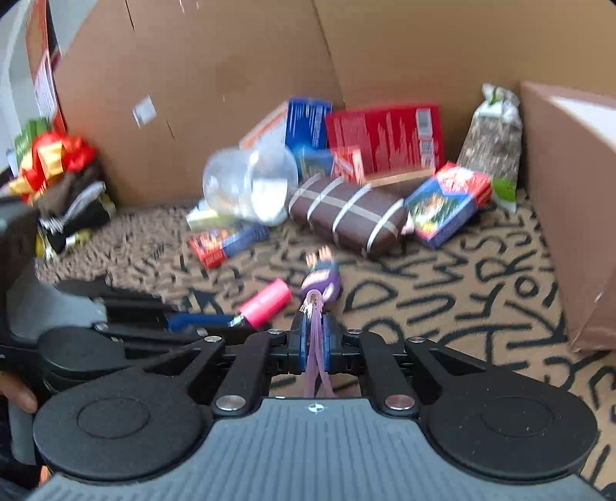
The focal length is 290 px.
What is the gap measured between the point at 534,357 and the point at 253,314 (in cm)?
19.6

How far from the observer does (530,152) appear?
230 millimetres

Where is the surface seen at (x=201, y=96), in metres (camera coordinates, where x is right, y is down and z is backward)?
(-0.194, -0.258, -0.405)

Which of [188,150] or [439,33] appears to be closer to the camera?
[439,33]

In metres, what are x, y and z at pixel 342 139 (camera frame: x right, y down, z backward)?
(0.031, -0.134, -0.330)

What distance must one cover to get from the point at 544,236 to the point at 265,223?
11.54 inches

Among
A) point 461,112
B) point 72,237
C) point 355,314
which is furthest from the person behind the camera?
point 72,237

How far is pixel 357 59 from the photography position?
0.298 m

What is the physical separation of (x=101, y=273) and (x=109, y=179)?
426mm

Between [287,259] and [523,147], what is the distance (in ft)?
0.974

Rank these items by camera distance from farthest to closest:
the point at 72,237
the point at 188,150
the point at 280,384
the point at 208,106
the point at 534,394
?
the point at 72,237 > the point at 188,150 > the point at 208,106 > the point at 280,384 > the point at 534,394

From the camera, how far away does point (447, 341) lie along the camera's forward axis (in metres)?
0.164

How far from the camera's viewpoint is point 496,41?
210mm

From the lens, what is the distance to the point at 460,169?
261 millimetres

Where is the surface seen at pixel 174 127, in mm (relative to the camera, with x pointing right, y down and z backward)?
(-270, -234, -464)

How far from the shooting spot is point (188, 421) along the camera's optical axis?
4.7 cm

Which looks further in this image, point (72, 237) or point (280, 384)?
point (72, 237)

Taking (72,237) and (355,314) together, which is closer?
(355,314)

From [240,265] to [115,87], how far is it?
1.782 ft

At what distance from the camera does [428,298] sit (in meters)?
0.199

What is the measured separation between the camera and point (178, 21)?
318mm

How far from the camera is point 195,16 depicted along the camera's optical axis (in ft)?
1.016

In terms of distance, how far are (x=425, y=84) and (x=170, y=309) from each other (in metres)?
0.349
